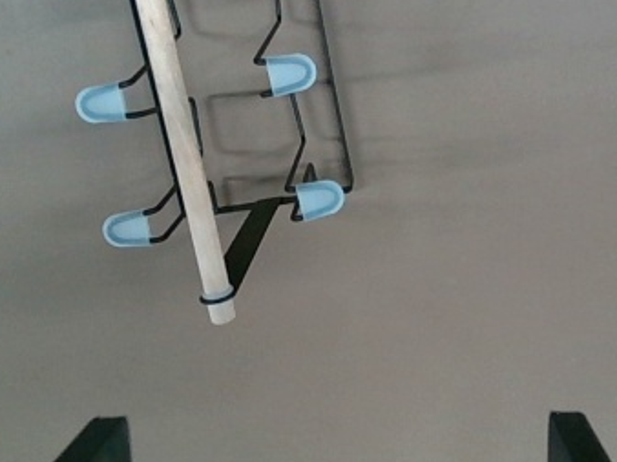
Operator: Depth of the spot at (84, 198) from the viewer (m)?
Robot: 0.560 m
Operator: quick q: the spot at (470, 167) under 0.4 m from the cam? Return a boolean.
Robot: False
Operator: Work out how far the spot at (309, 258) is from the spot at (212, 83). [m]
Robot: 0.153 m
